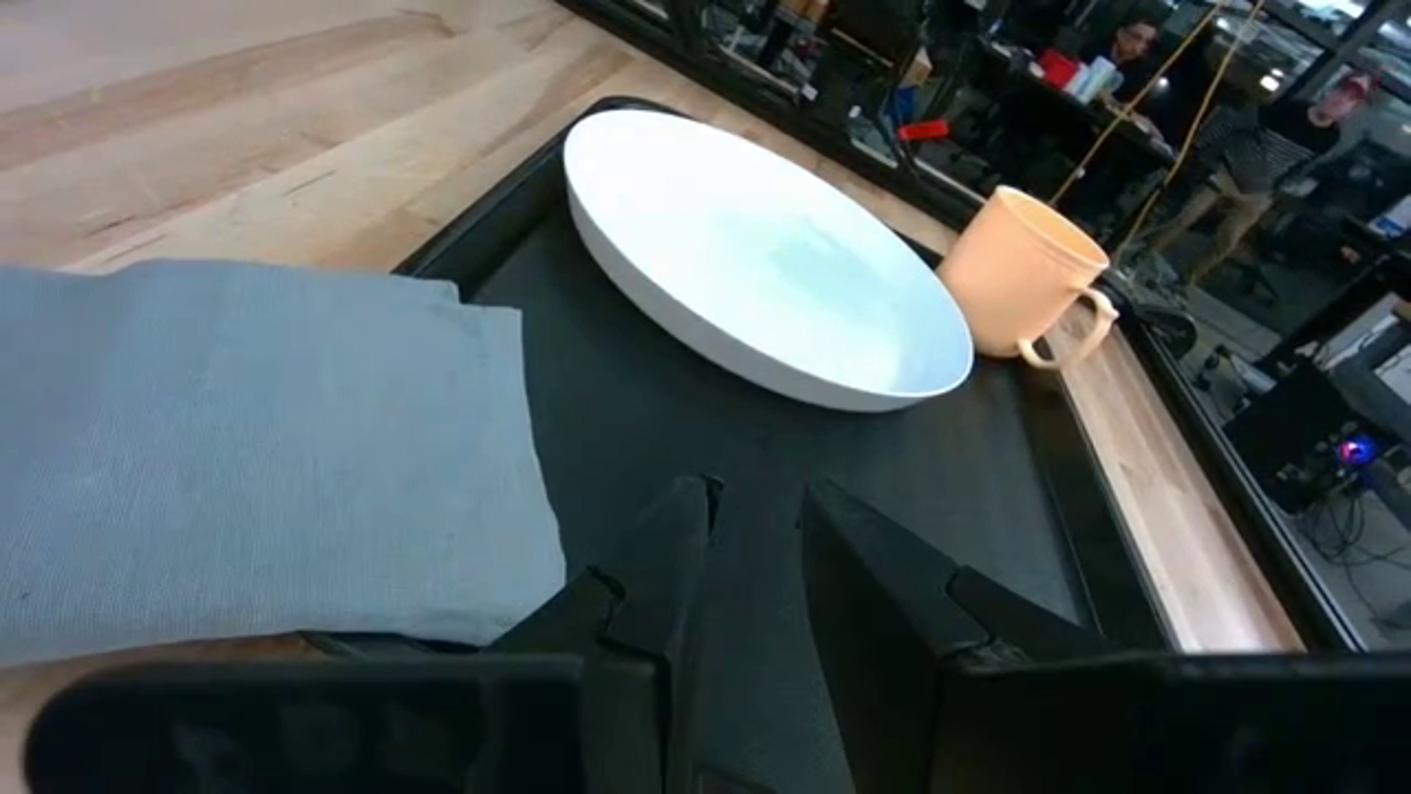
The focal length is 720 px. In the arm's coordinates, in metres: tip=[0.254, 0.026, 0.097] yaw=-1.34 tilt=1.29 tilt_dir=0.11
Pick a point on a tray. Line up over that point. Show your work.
Tray: pixel (761, 585)
Where the gripper would land: (580, 787)
Offset right in the image ≈ 0.058 m
Offset up in the image ≈ 0.084 m
Image right, in the arm's axes = (cos(yaw), sin(yaw)) = (cos(-1.34), sin(-1.34)) = (0.229, -0.973)
Image up, in the arm's axes = (-sin(yaw), cos(yaw)) = (0.973, 0.229)
Move = offset right * image right + offset up * image up = 0.058 * (0.229, -0.973) + 0.084 * (0.973, 0.229) = (0.095, -0.037) m
New position = tip + move = (0.254, 0.026) + (0.095, -0.037) = (0.349, -0.011) m
Distance to move = sqrt(0.095^2 + (-0.037)^2) = 0.102 m
Already lined up (within 0.02 m)? 0.102 >= 0.02, so no
